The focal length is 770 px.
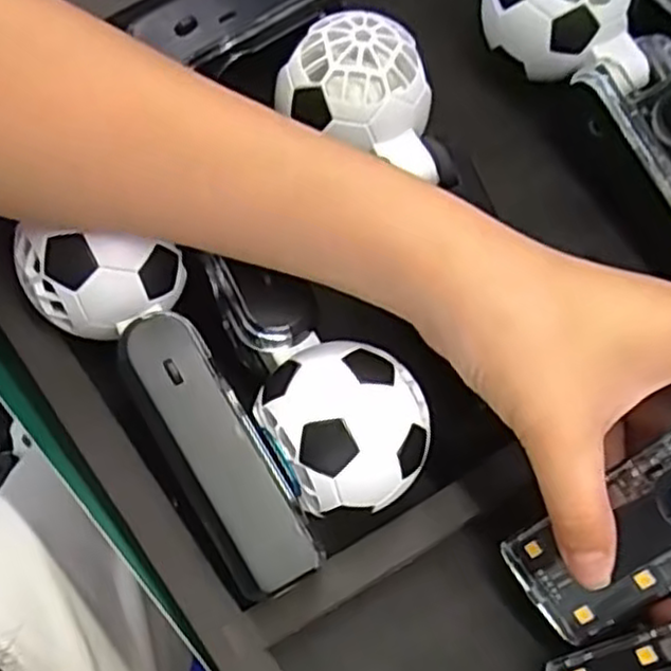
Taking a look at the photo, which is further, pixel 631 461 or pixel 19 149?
pixel 631 461

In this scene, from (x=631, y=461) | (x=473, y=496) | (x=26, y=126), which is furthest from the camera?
(x=473, y=496)

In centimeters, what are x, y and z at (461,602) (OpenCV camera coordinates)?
(4.9, 10.5, 29.5)

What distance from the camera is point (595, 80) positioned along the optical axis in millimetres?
354

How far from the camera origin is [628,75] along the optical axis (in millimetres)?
359

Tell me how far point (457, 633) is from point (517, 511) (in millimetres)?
53

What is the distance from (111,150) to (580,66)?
0.223 meters

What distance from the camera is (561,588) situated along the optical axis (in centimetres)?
27.8

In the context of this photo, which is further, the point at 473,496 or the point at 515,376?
the point at 473,496

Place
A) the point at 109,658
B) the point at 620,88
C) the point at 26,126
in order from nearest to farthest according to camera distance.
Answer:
the point at 26,126
the point at 620,88
the point at 109,658

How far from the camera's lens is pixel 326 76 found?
1.048ft

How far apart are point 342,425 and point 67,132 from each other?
0.125 meters

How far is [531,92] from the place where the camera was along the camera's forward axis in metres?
0.383

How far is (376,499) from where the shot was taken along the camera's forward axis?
270mm

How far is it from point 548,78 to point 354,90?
10.5cm

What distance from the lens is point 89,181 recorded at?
24.0 cm

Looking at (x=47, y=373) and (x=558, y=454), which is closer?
(x=558, y=454)

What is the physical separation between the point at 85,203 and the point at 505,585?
0.209 metres

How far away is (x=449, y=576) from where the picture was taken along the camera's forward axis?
29.8 centimetres

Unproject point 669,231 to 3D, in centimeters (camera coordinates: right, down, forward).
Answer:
(14.2, -4.3, 35.0)

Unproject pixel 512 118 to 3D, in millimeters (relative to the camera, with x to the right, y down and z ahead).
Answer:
(83, -101, 389)

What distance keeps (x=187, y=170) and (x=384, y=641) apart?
0.613 feet

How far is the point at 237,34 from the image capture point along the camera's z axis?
33.6 cm
